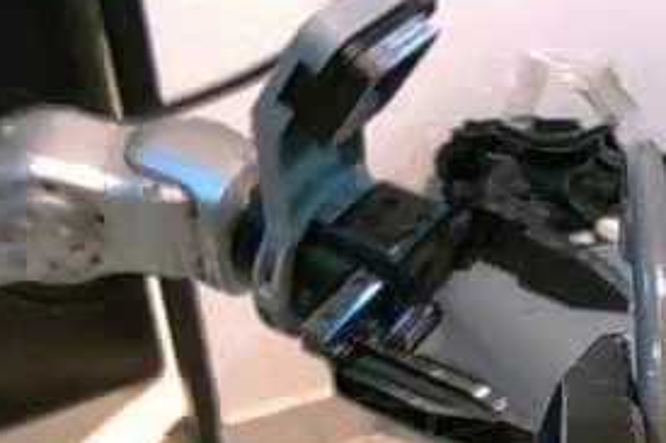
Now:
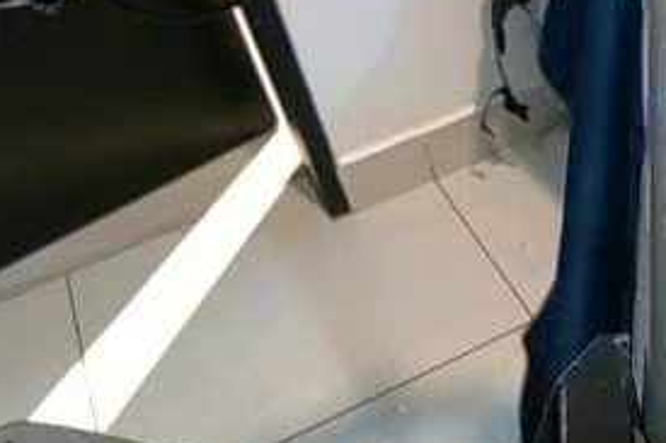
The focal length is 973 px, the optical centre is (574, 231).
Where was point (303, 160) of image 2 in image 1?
[186, 413]
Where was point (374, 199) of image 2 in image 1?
out of view
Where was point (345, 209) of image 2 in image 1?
out of view
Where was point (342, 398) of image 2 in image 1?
out of view
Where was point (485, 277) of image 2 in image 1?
out of view
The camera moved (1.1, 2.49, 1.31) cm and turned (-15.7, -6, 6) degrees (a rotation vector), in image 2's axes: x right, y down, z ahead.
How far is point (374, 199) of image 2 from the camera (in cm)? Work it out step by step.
Same point in image 1: out of view, so can't triangulate
Depth ~ 148.9 cm
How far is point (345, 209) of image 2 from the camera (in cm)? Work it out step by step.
Same point in image 1: out of view, so can't triangulate
Depth ~ 147.1 cm
